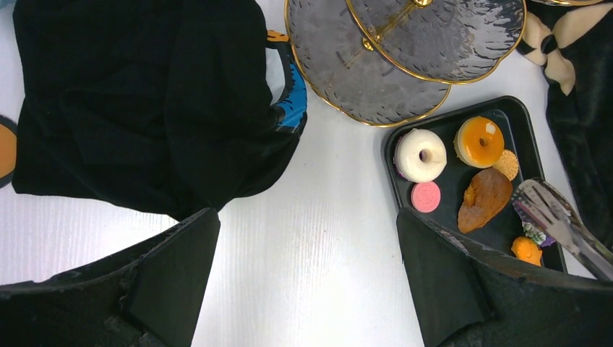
(1) Give the depth of the black cloth at (147,136) relative to the camera. Answer in cm. Number only.
Solution: 29.3
(2) On which side, left or right, of the fingers is the white donut at (420,158)?
Solution: right
(3) Compute the distance along the gripper's forward axis from the finger tips to the white donut at (420,158). Answer in cm. Number only.
Solution: 19.6
(4) The brown cake at (488,193): left or right of the hand?
Solution: right
